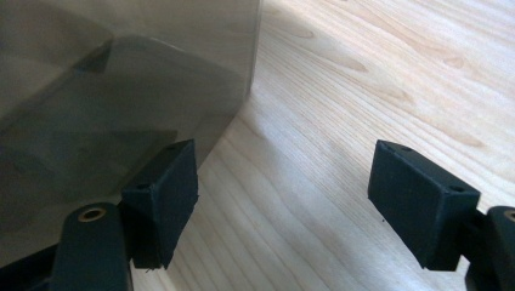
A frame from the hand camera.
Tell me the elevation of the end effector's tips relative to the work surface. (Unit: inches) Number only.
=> 1.2
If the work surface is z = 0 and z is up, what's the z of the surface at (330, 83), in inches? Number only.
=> 0.0
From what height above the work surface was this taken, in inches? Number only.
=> 5.1
